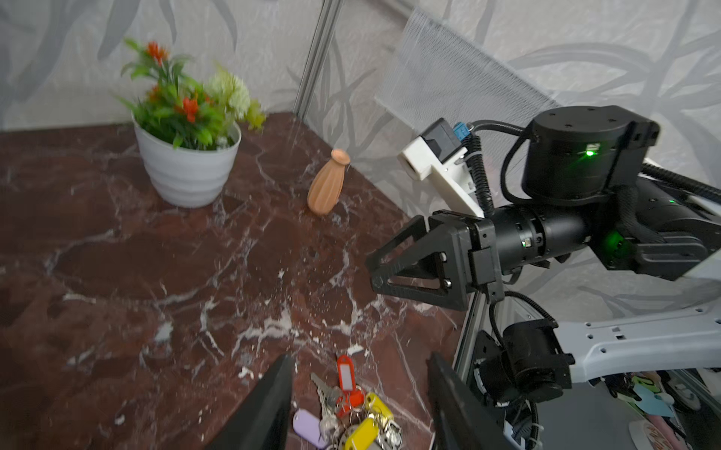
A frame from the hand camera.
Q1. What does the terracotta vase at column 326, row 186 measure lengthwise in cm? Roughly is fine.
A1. 13 cm

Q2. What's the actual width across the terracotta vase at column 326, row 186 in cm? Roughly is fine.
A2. 5 cm

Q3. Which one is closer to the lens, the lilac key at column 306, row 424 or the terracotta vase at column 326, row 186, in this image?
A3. the lilac key

